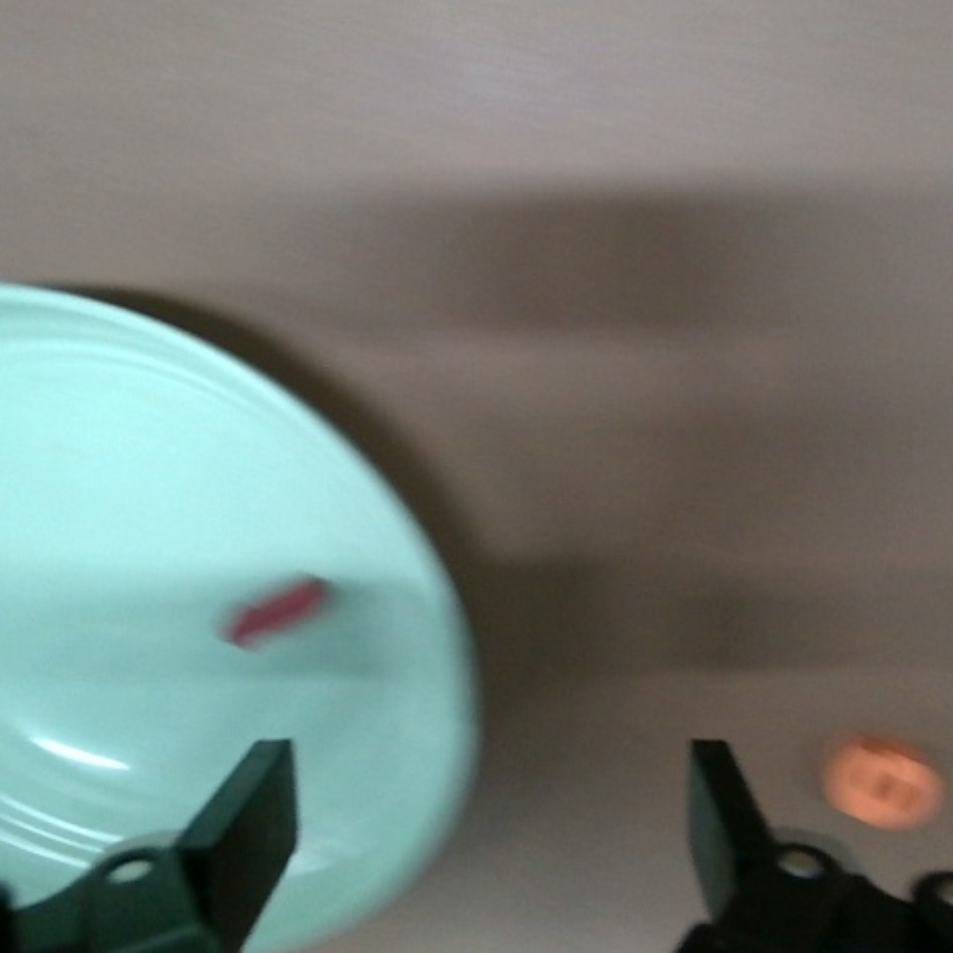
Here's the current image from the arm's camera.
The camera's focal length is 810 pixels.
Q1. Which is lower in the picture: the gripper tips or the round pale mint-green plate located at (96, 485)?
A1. The gripper tips

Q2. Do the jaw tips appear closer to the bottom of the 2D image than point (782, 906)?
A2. No

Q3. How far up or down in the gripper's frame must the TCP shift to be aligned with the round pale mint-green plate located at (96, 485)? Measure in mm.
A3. Up: 54 mm

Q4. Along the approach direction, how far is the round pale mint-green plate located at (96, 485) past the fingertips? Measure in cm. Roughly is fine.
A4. About 4 cm

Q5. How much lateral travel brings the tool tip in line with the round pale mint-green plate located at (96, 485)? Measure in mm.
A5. Left: 101 mm

